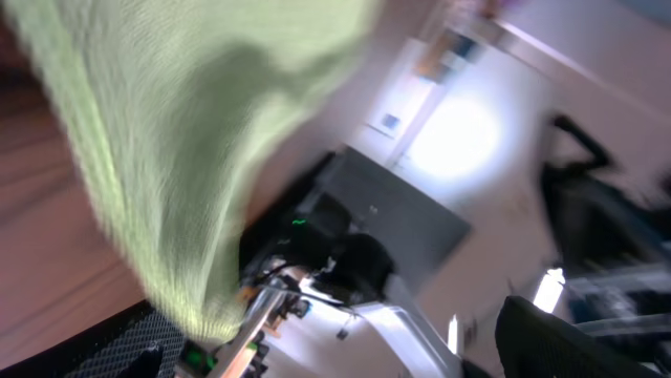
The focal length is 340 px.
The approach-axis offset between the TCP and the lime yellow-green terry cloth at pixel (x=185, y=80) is 6.1 cm.
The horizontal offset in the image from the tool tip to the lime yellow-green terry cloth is 5.7 cm to the left.
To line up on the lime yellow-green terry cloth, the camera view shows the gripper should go up.
